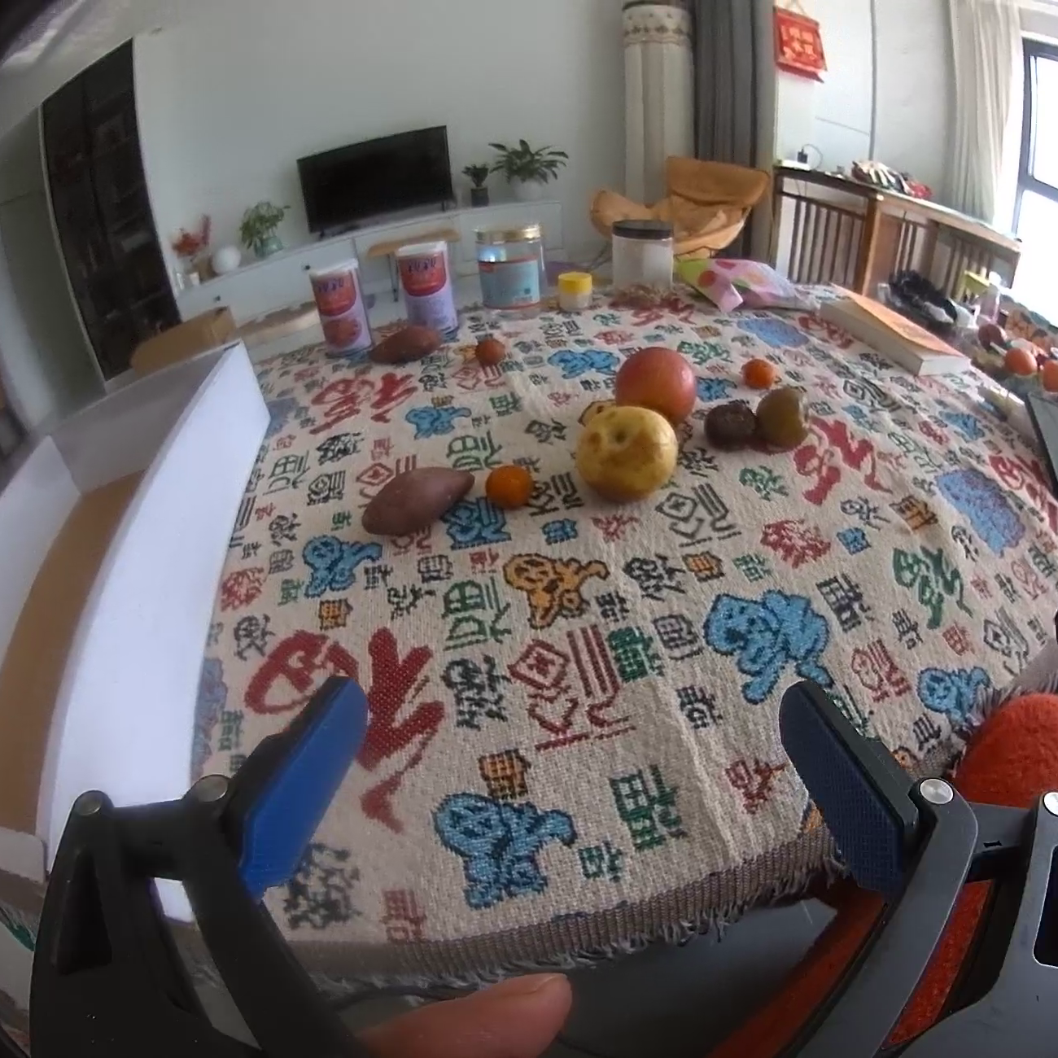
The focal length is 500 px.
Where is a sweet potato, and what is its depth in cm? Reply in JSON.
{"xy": [417, 500], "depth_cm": 31.4}
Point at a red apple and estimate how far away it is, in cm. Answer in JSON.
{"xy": [657, 381], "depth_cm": 35.9}
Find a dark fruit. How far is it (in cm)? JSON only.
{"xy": [728, 425], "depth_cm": 37.5}
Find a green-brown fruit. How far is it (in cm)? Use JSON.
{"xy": [781, 415], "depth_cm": 36.1}
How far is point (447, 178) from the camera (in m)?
2.21
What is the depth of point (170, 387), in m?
0.37
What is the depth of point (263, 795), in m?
0.06
